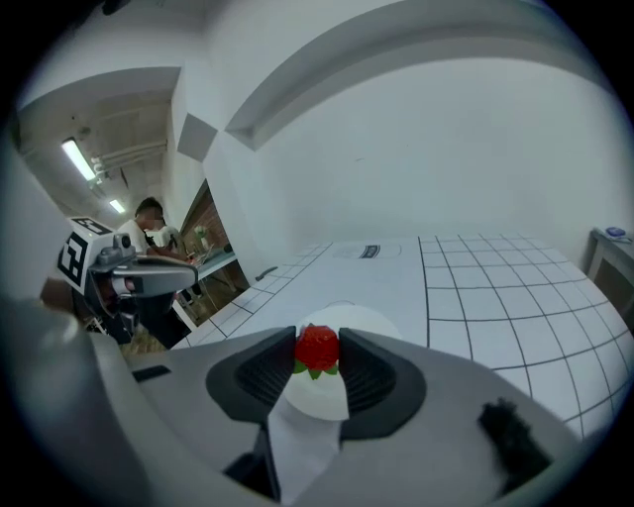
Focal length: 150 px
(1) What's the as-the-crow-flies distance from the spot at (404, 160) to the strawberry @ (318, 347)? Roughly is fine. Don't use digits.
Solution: Fifty-four centimetres.
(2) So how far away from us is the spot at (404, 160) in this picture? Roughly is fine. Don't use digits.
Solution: Forty centimetres.
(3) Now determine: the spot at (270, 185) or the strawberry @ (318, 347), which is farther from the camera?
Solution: The spot at (270, 185).
